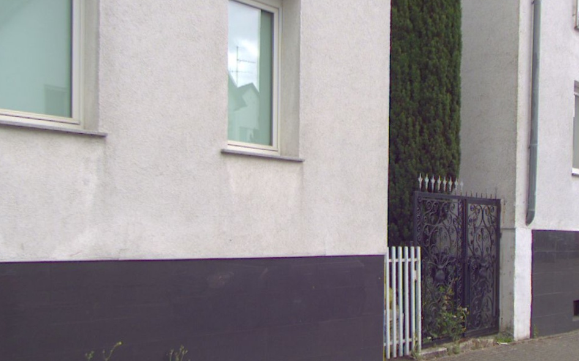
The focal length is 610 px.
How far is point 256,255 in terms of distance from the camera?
200 inches

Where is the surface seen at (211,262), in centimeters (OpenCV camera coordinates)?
(-62, 63, 479)

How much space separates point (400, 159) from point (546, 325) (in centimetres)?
331

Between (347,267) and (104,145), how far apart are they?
2.55m

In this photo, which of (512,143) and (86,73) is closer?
(86,73)

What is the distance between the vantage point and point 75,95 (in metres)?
4.42

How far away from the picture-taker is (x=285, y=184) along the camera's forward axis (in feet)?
17.5

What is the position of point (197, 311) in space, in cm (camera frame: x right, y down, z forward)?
(-71, 98, 465)

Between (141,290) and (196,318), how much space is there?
53cm

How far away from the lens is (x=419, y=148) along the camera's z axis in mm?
7494

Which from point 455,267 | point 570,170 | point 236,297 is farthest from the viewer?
point 570,170

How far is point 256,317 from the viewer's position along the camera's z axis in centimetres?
502

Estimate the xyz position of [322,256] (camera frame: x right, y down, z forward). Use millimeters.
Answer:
(309, 677, 5557)

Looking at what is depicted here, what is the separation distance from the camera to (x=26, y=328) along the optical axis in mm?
3841

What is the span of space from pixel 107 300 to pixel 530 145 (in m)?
6.24

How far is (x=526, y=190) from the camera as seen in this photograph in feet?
27.0

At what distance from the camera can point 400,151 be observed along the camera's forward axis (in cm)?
756

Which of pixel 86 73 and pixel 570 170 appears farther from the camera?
pixel 570 170

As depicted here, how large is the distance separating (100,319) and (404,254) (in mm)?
3539

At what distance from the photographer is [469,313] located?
7502 millimetres

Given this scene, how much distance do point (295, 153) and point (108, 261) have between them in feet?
6.46

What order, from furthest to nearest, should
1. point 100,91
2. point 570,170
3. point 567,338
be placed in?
point 570,170 → point 567,338 → point 100,91

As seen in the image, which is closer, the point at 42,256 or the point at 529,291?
the point at 42,256
